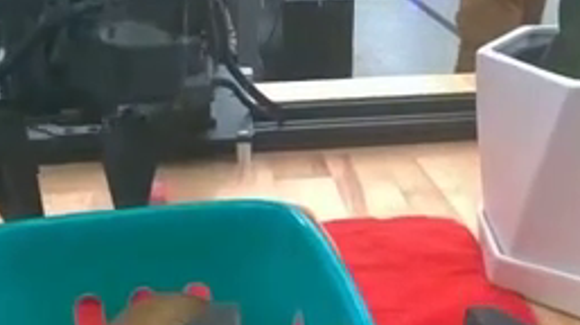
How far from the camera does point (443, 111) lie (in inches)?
27.26

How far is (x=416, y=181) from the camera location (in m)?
0.591

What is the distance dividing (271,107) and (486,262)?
0.928 feet

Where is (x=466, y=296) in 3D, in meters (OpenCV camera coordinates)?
(0.105, 0.081, 0.435)

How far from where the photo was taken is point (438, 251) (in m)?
0.481

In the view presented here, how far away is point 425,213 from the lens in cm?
54.1

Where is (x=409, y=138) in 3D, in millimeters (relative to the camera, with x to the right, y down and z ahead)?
(107, -20, 667)

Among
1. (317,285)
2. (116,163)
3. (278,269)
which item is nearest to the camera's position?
(317,285)

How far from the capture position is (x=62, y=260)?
347mm

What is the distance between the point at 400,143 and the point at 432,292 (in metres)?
0.246

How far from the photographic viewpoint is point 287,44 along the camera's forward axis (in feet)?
8.676

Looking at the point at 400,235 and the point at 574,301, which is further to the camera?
the point at 400,235

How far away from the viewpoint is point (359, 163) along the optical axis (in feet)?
2.053

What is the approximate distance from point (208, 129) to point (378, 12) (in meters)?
3.504

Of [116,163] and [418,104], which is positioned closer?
[116,163]

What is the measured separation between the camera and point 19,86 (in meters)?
0.373

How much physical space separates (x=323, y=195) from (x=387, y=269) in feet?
0.394

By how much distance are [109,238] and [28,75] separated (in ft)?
0.309

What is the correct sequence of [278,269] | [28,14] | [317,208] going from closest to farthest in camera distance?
[278,269], [28,14], [317,208]

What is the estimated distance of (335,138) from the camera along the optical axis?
2.153ft

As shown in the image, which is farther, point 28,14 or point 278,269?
point 28,14

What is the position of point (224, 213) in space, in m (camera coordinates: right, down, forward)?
(-0.032, 0.025, 0.355)

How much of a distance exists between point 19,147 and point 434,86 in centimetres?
50.6
